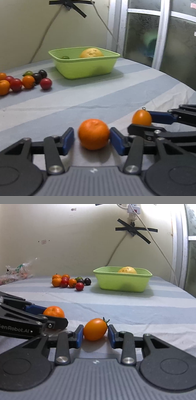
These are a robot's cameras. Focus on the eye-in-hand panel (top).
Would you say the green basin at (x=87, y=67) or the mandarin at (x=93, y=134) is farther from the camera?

the green basin

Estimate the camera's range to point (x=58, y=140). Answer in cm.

10.1 centimeters

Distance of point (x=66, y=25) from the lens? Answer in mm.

488 millimeters

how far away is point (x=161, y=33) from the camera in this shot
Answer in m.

0.435 meters

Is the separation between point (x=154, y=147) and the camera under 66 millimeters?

no

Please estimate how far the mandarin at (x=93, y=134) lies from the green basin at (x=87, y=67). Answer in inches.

7.6 inches

